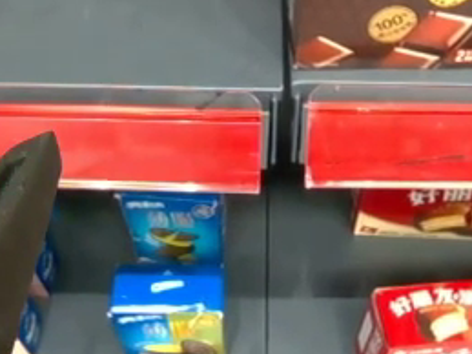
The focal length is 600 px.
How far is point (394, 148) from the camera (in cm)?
26.1
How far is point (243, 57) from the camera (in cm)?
27.2
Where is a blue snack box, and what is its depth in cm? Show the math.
Position in the image: (166, 312)
Opposite edges: (110, 315), (223, 315)
Size in pixels = 223 - 110 = 113 px
Real size ≈ 9.5 cm
Distance = focal length · real size / size in pixels = 600 · 9.5 / 113 = 50.4 cm
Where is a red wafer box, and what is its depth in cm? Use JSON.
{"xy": [454, 331], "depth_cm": 49.3}
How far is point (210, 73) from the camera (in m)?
0.266
